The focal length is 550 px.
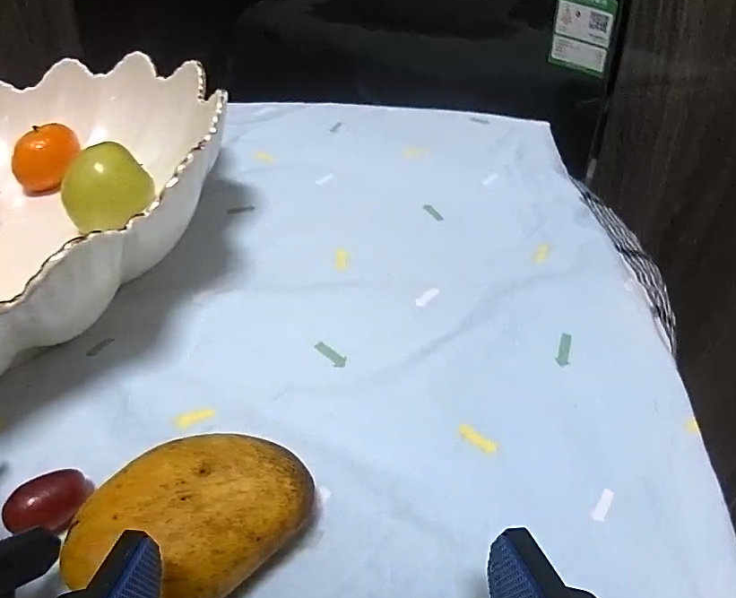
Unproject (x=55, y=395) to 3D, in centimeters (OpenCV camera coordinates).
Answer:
(-12.5, 3.5, 19.3)

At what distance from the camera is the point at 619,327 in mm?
216

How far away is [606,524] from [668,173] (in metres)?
0.338

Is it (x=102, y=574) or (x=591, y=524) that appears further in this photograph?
(x=591, y=524)

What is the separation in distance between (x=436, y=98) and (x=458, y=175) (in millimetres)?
171

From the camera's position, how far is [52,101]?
319 millimetres

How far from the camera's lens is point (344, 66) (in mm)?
474

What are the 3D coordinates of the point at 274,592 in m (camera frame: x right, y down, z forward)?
(-0.026, 0.083, 0.140)

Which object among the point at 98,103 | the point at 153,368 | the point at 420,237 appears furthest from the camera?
the point at 98,103

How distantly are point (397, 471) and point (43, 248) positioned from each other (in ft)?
0.724

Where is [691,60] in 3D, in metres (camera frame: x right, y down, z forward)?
(0.237, -0.184, 0.330)

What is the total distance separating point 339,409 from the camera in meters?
0.193

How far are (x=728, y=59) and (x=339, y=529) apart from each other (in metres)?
0.402

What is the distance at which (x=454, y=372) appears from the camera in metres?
0.206

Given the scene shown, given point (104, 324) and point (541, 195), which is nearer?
point (104, 324)

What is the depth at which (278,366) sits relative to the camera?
8.19 inches

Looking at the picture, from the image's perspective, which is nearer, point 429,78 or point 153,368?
point 153,368

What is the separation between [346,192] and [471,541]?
0.206 meters

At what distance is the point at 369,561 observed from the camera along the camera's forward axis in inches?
5.82

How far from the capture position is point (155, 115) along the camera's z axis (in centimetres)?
30.1

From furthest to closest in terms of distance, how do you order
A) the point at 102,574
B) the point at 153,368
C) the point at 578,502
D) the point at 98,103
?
the point at 98,103 → the point at 153,368 → the point at 578,502 → the point at 102,574

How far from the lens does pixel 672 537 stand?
0.490 feet
